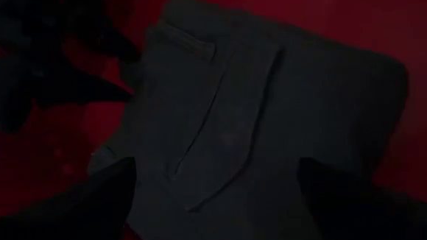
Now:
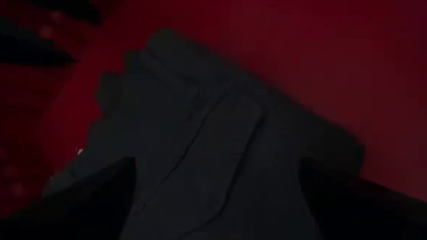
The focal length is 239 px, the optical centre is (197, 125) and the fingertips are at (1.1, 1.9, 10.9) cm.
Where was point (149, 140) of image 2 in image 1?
[178, 108]
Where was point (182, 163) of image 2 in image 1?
[209, 124]
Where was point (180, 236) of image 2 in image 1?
[212, 195]
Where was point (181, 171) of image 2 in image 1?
[208, 132]
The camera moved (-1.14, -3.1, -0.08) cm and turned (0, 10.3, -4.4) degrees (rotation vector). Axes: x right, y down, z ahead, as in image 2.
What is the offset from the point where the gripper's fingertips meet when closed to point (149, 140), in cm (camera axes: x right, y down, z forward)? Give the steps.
Match in image 1: (178, 108)
Lens distortion: small
With the camera's turn undone = (178, 108) rotated by (0, -10.3, 4.4) degrees = (135, 104)
Parallax in y = 104 - 140 = -36 px
Pixels from centre = 104 - 125 = -21 px
Depth = (focal length * move down - pixels from centre * move ahead) / parallax = (239 * (-3.1) - (-21) * (-0.08)) / (-36) = (-740.9 - 1.68) / (-36) = -742.58 / (-36) = 20.6 cm
Right of the camera = (x - centre x) * depth / focal length = (149 - 197) * 20.6 / 239 = -4.1 cm
Down from the camera = (y - centre y) * depth / focal length = (140 - 125) * 20.6 / 239 = 1.3 cm
From the fingertips = (right, down, depth) - fingertips = (-4.1, 1.3, 20.6) - (1.1, 1.9, 10.9) = (-5.2, -0.6, 9.7) cm
Would the fingertips close on that exact spot? no
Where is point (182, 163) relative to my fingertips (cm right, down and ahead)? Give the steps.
Match in image 1: (209, 124)
Lens distortion: small
With the camera's turn undone = (209, 124) rotated by (0, -10.3, 4.4) degrees = (166, 123)
Parallax in y = 123 - 163 = -40 px
Pixels from centre = 123 - 125 = -2 px
Depth = (focal length * move down - pixels from centre * move ahead) / parallax = (239 * (-3.1) - (-2) * (-0.08)) / (-40) = (-740.9 - 0.16) / (-40) = -741.06 / (-40) = 18.5 cm
Right of the camera = (x - centre x) * depth / focal length = (182 - 197) * 18.5 / 239 = -1.2 cm
Down from the camera = (y - centre y) * depth / focal length = (163 - 125) * 18.5 / 239 = 2.9 cm
From the fingertips = (right, down, depth) - fingertips = (-1.2, 2.9, 18.5) - (1.1, 1.9, 10.9) = (-2.3, 1.0, 7.6) cm
Would the fingertips close on that exact spot? no
